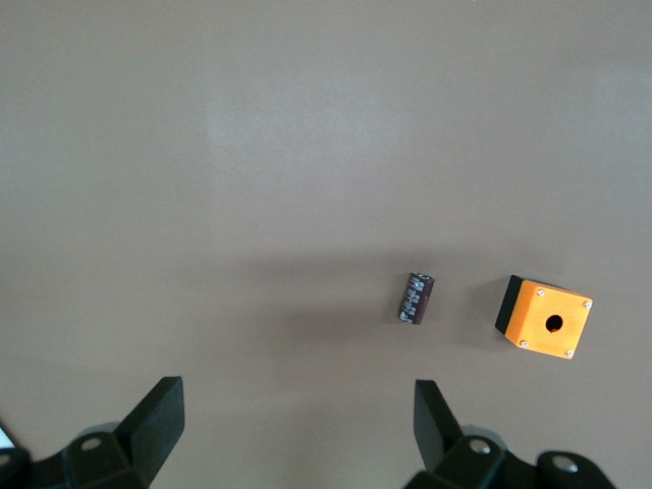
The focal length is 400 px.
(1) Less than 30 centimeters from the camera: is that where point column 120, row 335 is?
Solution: No
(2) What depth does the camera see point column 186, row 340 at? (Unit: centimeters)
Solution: Somewhere near 53 centimeters.
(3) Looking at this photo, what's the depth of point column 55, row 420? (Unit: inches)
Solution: Estimated at 22 inches.
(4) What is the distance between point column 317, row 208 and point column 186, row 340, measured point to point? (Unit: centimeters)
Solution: Estimated: 25 centimeters.
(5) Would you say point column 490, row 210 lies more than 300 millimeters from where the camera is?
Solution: Yes
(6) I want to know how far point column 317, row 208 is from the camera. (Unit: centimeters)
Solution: Around 50 centimeters.
